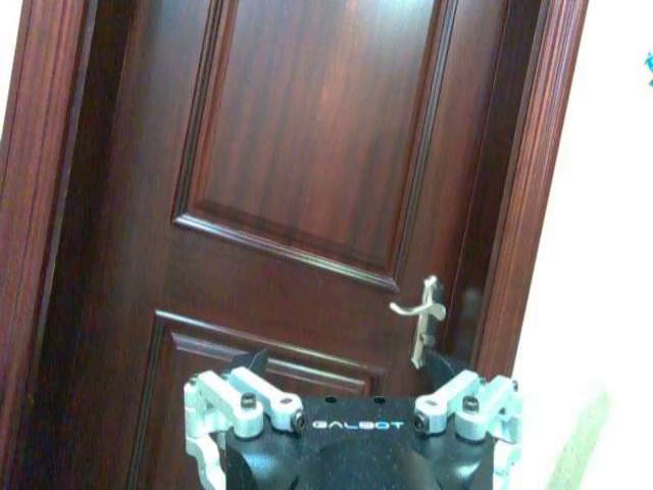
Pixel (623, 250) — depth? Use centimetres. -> Approximately 69.3 centimetres.
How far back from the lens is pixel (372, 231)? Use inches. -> Approximately 27.8 inches.
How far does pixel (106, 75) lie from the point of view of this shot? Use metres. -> Approximately 0.551 metres.
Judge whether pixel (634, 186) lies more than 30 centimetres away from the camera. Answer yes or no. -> Yes.
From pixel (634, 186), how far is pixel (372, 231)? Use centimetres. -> Approximately 54.5 centimetres.
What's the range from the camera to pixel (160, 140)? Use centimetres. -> Approximately 61.3 centimetres.
